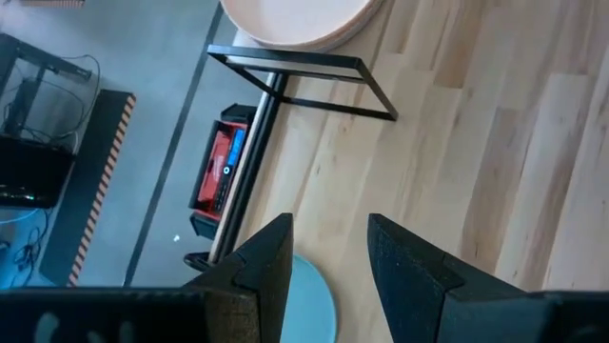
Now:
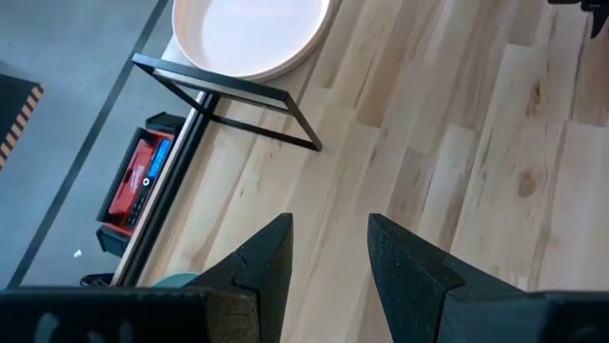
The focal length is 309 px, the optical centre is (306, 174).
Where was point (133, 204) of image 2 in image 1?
[217, 191]
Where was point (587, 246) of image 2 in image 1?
out of view
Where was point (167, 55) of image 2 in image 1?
[237, 41]
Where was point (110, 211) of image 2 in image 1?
[199, 198]
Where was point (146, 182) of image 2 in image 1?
[226, 170]
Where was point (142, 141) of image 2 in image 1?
[219, 133]
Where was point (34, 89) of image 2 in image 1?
[129, 98]
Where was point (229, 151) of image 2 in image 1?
[302, 131]
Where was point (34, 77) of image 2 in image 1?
[127, 88]
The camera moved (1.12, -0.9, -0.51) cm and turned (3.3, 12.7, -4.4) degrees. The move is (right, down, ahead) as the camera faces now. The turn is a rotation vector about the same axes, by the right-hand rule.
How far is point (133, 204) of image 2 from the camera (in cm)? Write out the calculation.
In image 1: (217, 191)
Lens distortion: small
With the camera's turn undone = (217, 191) rotated by (-3.3, -12.7, 4.4) degrees = (134, 201)
Disparity in y = 201 - 204 = -3 px, too small to triangulate
Depth ≈ 106.2 cm
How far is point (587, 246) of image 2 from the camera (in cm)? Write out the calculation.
In image 1: out of view, so can't triangulate
Depth ≈ 35.5 cm
